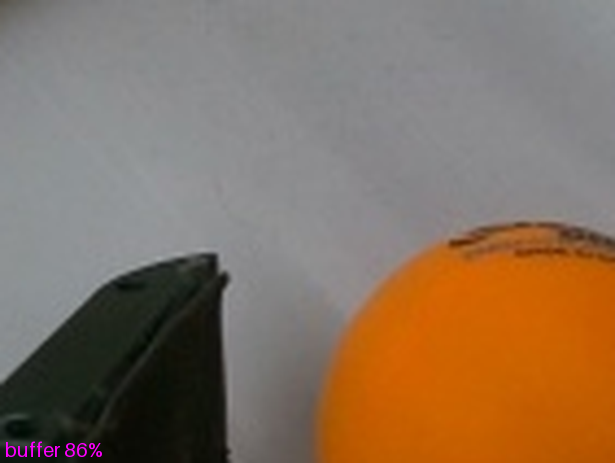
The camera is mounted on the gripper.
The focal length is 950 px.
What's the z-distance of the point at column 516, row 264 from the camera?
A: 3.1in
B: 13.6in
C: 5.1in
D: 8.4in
A
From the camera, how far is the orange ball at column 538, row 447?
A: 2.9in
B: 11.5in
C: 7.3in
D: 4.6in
A
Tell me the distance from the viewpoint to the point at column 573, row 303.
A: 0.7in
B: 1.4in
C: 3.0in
C
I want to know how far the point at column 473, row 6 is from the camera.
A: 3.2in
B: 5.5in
B
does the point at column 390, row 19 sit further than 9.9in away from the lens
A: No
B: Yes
A
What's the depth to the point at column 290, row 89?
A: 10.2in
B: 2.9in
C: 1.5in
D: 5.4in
D
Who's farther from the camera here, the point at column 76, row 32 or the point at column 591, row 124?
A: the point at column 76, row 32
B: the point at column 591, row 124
A
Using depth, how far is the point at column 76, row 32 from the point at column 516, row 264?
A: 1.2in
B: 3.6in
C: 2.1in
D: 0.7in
B
